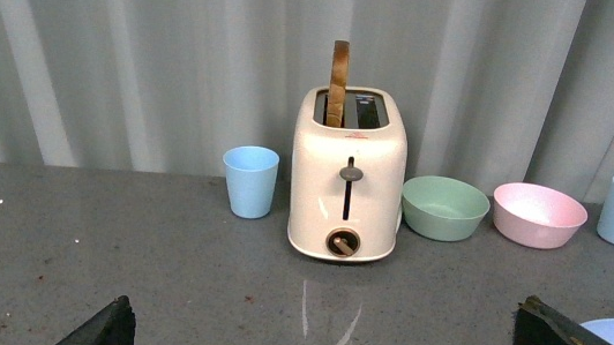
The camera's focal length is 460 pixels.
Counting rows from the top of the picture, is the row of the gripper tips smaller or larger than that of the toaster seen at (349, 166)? The row number is larger for the gripper tips.
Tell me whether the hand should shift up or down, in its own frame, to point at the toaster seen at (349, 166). Shift down.
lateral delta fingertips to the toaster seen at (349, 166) About 6.3 cm to the right.
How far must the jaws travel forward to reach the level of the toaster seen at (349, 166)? Roughly 37.1 cm.
